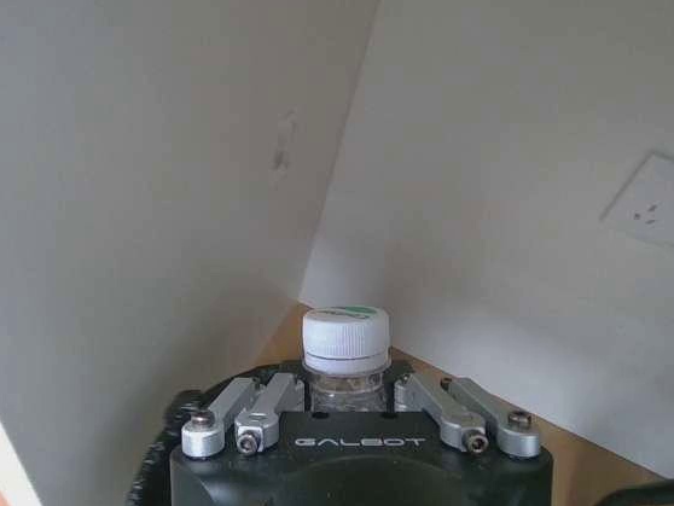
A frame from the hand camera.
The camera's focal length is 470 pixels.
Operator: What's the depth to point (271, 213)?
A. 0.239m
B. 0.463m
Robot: B
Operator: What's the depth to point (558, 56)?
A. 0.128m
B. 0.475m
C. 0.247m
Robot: B
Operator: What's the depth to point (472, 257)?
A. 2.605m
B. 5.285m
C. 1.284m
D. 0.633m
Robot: D
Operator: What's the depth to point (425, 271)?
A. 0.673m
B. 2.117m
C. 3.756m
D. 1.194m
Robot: A
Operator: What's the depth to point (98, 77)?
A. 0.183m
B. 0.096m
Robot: A
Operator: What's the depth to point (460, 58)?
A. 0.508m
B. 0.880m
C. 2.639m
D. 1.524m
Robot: A
